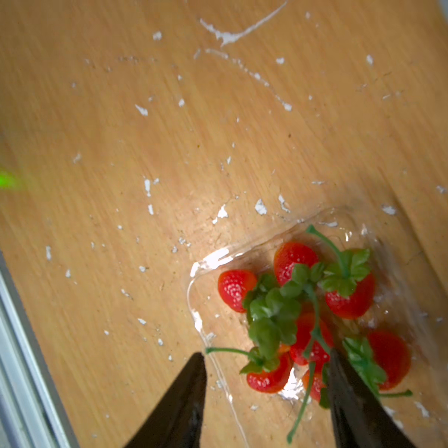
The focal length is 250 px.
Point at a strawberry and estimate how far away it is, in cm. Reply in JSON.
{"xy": [237, 282], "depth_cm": 13.9}
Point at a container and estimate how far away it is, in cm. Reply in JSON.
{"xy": [358, 224], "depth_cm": 13.5}
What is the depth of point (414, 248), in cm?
12.7
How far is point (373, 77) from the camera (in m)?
0.130
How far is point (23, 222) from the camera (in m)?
0.219
